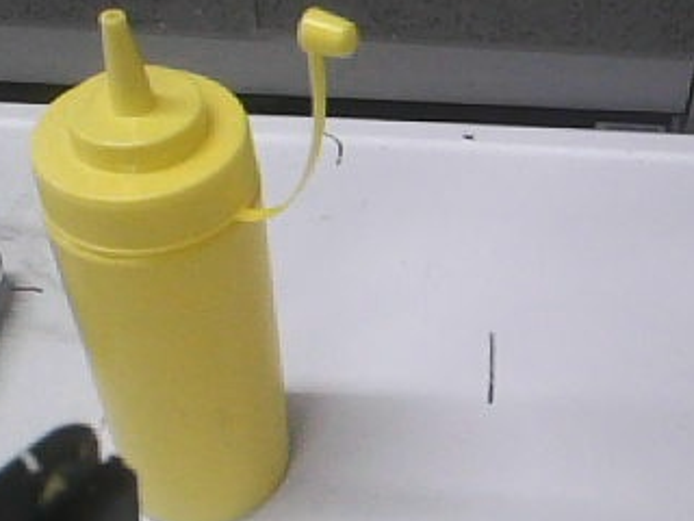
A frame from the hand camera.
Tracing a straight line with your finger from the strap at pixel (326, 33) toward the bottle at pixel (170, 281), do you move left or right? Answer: left
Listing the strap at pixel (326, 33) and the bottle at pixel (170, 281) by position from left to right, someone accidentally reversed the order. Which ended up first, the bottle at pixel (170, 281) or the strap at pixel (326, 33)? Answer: the strap
